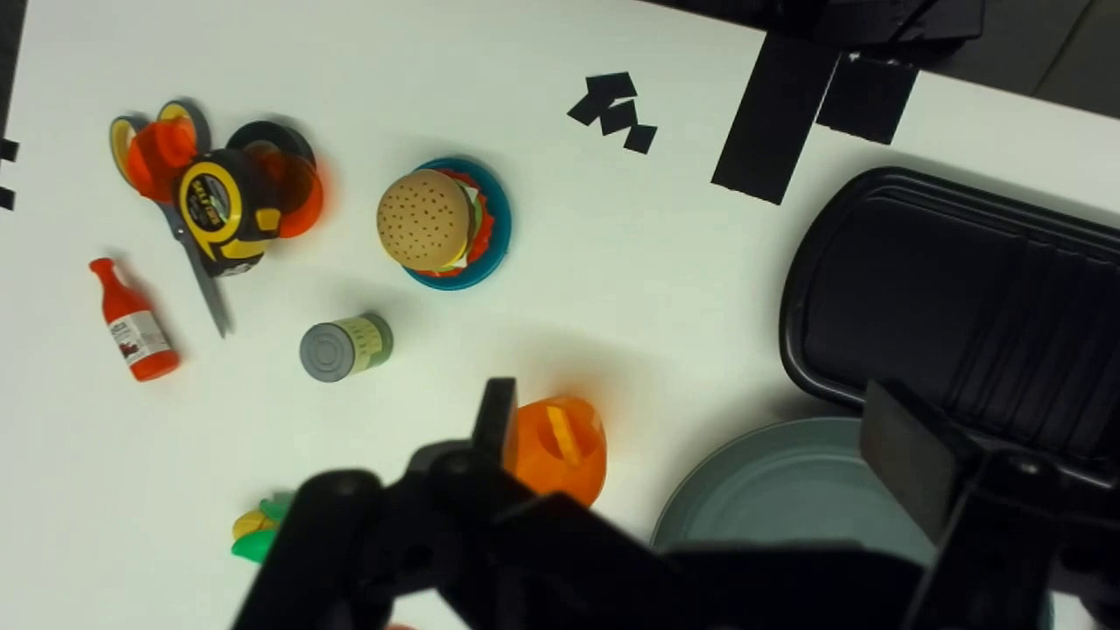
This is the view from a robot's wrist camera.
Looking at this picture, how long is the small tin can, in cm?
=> About 7.0cm.
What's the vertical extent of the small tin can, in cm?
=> About 6.2cm.
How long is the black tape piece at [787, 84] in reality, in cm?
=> About 10.6cm.
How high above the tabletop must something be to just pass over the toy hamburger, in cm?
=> About 6.3cm.
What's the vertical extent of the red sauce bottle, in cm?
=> About 3.4cm.
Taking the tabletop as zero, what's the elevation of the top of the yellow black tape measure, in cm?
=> About 6.8cm.
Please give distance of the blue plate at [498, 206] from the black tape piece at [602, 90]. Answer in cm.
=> About 11.2cm.
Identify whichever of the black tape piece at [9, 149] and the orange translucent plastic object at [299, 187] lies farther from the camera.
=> The black tape piece.
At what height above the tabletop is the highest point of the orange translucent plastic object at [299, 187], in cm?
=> About 2.7cm.
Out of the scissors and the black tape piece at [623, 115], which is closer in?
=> The black tape piece.
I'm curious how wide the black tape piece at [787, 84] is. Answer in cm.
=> About 4.9cm.
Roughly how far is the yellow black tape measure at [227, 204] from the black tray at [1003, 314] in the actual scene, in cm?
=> About 52.7cm.
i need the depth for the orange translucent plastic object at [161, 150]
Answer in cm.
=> About 52.8cm.
